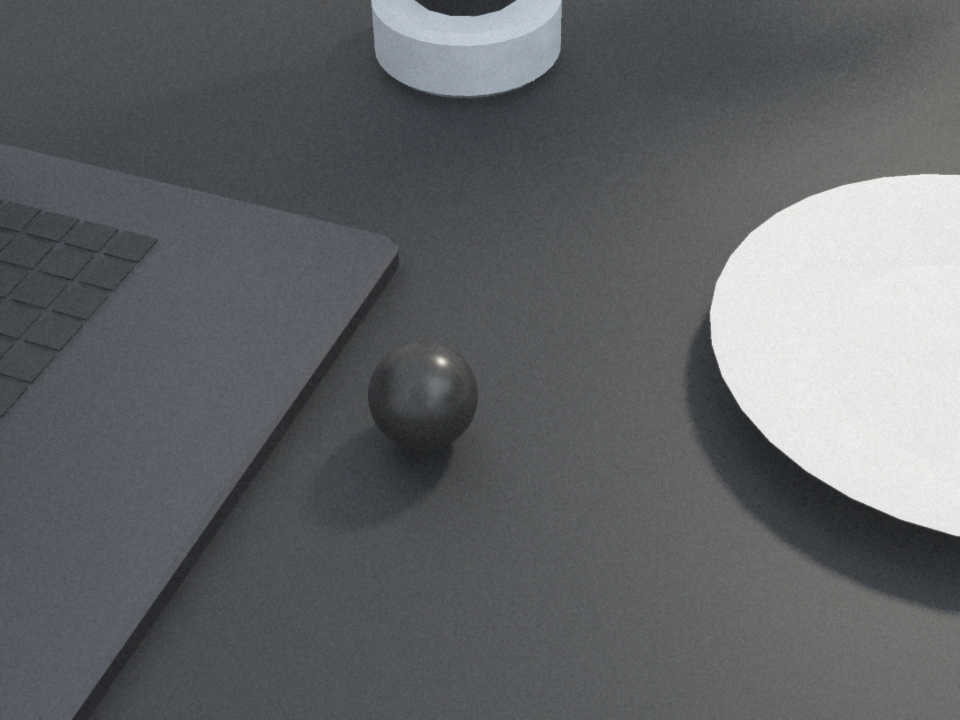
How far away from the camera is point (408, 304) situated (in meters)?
0.64

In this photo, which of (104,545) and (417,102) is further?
(417,102)

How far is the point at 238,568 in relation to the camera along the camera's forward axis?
0.54 meters

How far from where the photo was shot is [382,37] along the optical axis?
2.449 ft

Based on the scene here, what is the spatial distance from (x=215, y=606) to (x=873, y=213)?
31.6 centimetres

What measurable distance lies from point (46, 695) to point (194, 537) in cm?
7.4

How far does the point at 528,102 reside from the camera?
2.437 feet

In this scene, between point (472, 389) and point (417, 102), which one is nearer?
point (472, 389)

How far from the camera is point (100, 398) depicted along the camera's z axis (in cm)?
58.2

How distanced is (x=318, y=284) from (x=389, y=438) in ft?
0.30

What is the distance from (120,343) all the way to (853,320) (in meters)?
0.28

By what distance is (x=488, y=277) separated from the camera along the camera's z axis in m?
0.65

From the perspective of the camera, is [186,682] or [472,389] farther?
[472,389]

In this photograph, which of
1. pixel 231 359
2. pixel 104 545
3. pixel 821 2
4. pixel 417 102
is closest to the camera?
pixel 104 545

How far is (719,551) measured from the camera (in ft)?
1.77

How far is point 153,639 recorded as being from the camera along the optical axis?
1.691ft

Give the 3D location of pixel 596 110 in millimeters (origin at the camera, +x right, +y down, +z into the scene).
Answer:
(54, -117, 737)

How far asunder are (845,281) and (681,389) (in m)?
0.09

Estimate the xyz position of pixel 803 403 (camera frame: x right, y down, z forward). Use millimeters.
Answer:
(118, 16, 575)

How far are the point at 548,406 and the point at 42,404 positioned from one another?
0.614 feet

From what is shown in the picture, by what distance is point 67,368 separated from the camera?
0.59 m

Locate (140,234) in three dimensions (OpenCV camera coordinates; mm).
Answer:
(-141, -52, 653)

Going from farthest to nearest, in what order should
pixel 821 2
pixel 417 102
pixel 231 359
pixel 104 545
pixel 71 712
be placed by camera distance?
pixel 821 2
pixel 417 102
pixel 231 359
pixel 104 545
pixel 71 712
